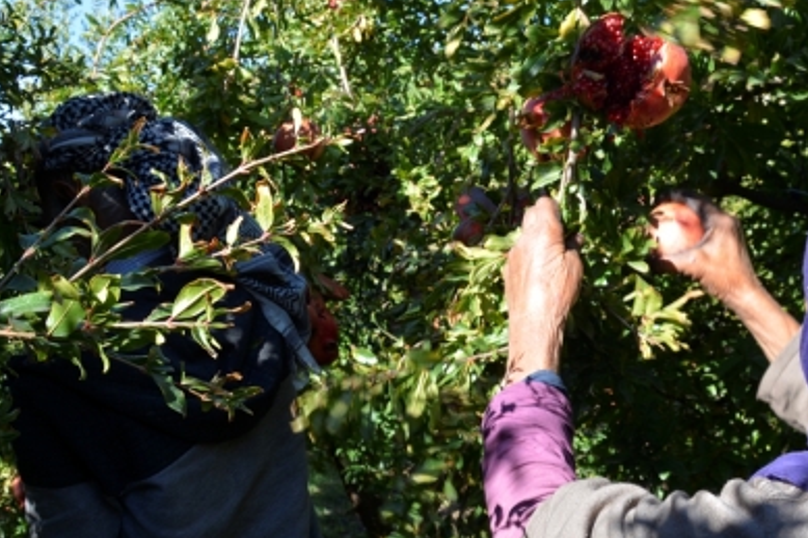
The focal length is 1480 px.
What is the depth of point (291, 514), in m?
1.473
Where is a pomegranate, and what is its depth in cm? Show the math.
Location: (630, 73)
Edge pixels: (574, 52), (686, 98)
Size in pixels = √((686 - 574)² + (98 - 52)²) = 121 px
Actual size ≈ 10.5 cm
Distance = focal length × actual size / size in pixels = 1480 × 10.5 / 121 = 128.4 cm
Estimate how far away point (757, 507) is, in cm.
98.9
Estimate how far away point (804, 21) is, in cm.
141.3
